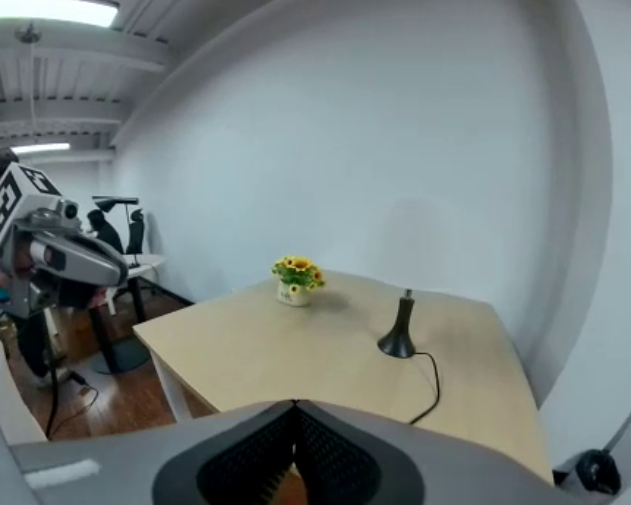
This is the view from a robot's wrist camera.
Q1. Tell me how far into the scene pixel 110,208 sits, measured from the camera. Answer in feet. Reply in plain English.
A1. From the lens, pixel 110,208 is about 3.5 feet away.

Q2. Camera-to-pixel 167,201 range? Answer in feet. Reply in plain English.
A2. Along the camera's viewing axis, pixel 167,201 is 6.8 feet out.

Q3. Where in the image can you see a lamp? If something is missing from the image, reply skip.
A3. 397,335

